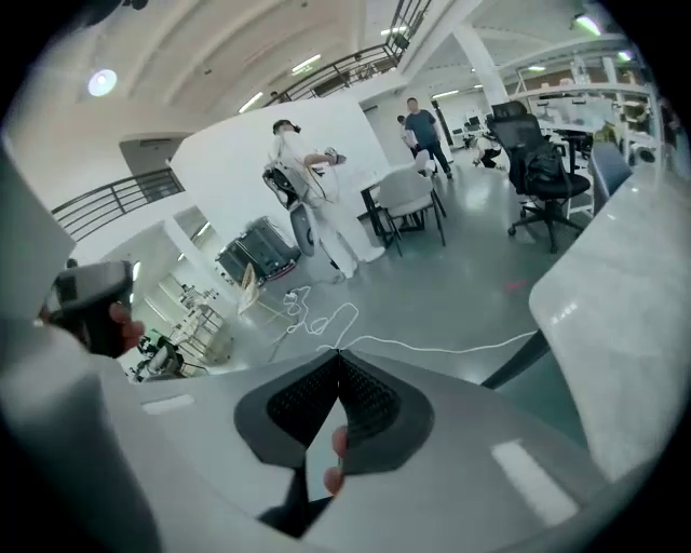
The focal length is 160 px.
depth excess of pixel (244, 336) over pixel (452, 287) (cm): 94.7
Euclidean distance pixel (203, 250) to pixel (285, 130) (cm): 715.3
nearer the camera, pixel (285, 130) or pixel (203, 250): pixel (285, 130)
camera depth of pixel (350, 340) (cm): 111.5
